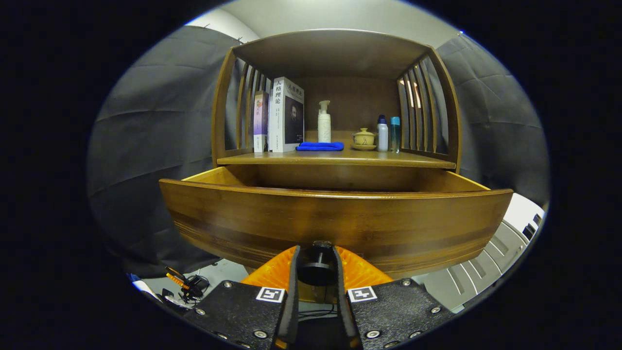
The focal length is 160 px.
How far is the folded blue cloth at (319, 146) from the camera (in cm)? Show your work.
Physical span ≈ 14.0 cm
Edge pixels: (298, 146), (343, 146)
Apparent span = 343 − 298 = 45 px
Depth = focal length × physical span / apparent span = 160 × 14.0 / 45 = 49.8 cm
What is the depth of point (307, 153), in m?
0.395
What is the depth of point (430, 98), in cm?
28.5
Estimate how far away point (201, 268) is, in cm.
82.5
